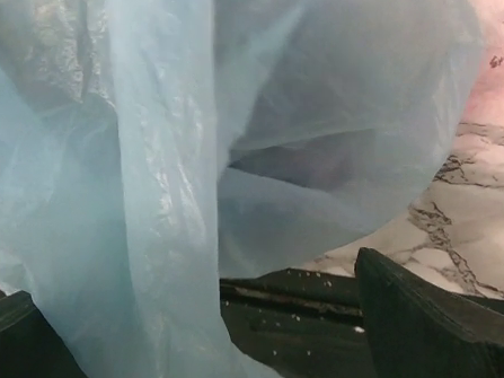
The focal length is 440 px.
* **gap fingertips the bag at pixel (149, 213):** 41 mm
